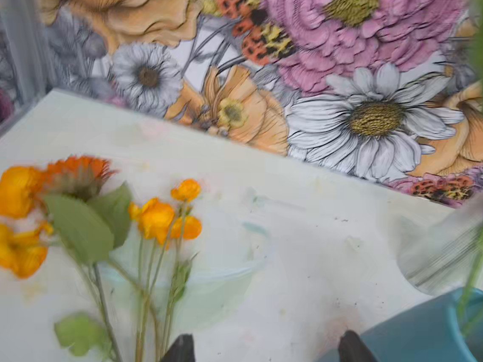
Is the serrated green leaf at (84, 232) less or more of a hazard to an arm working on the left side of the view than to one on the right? more
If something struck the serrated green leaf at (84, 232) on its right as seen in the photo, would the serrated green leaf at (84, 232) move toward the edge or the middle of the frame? the edge
